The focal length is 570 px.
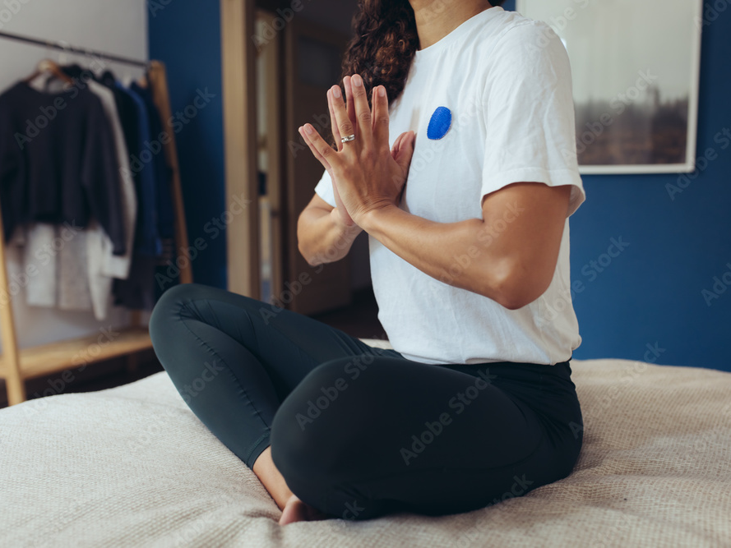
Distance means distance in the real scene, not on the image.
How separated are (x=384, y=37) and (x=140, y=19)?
9.17 feet

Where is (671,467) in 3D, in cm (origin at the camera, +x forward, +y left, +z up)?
(81, -44, -28)

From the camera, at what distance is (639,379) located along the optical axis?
123 cm

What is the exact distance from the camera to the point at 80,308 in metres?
2.80

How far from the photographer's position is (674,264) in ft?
7.28

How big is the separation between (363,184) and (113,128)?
221cm

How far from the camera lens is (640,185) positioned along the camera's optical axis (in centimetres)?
227

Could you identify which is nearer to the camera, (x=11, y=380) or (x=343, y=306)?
(x=11, y=380)

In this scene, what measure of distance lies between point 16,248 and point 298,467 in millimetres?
2514

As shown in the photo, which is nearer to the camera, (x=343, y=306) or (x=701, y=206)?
(x=701, y=206)

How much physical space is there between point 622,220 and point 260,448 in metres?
1.97

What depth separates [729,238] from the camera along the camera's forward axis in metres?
2.13

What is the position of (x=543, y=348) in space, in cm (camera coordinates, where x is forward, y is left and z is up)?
(82, -26, -11)

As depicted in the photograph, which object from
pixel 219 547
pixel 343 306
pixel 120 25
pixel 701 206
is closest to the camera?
pixel 219 547

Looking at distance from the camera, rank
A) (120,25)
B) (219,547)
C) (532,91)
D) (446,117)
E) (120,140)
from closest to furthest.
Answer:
(219,547), (532,91), (446,117), (120,140), (120,25)

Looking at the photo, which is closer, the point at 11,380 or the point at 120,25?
the point at 11,380

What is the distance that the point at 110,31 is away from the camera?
3152mm

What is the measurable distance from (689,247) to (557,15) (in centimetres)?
108

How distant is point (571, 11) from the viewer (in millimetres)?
2315

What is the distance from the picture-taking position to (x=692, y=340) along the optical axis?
2.22 metres

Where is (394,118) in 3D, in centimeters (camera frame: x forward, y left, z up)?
(105, -5, 29)

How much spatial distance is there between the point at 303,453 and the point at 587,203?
2080 mm

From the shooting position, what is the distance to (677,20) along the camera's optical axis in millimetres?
2109
